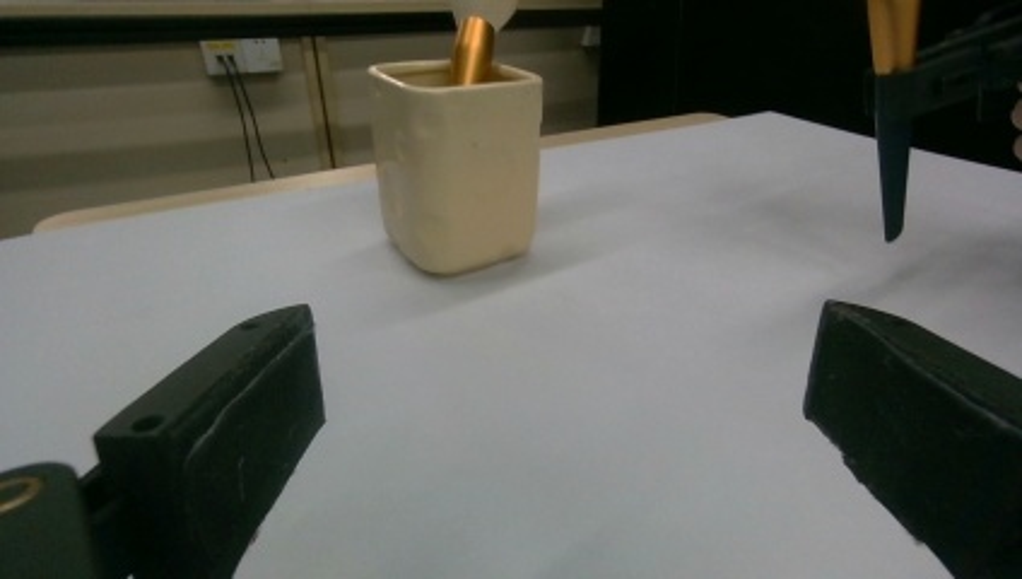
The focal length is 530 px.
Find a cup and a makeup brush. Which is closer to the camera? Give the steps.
Cup: pixel (456, 133), depth: about 26.5 cm
Makeup brush: pixel (478, 42), depth: about 30.5 cm
Compare the depths: 26.5 < 30.5
Closer: cup
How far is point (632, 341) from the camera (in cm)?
26.6
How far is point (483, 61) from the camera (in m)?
0.31
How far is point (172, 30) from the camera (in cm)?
88.5
